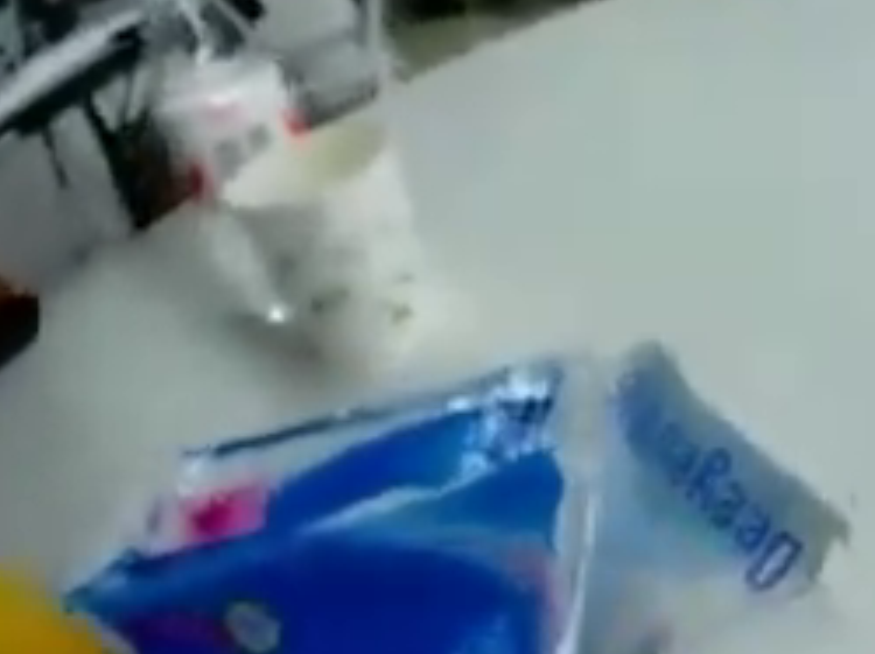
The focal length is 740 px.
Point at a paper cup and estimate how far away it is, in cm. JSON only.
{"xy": [320, 204], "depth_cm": 23.2}
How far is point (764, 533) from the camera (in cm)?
16.2
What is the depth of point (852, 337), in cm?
23.6
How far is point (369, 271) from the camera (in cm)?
25.7
